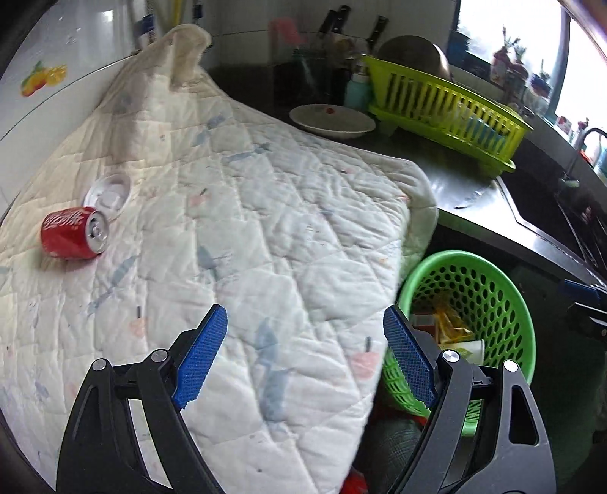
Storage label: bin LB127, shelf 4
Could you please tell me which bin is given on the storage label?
Bin LB127

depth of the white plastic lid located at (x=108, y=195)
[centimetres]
26.5 cm

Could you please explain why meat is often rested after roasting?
Resting lets the juices settle, so less of them run out when the meat is carved.

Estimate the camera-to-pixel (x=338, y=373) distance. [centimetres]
16.9 cm

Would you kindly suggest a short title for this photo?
Gripper above a quilted kitchen surface

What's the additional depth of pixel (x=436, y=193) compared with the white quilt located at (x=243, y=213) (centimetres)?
7.9 cm

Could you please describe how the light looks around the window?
The window is very bright and looks overexposed.

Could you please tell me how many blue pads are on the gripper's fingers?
There are two blue pads on the gripper's fingers.

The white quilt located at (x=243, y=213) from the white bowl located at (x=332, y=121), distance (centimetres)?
35.9 cm

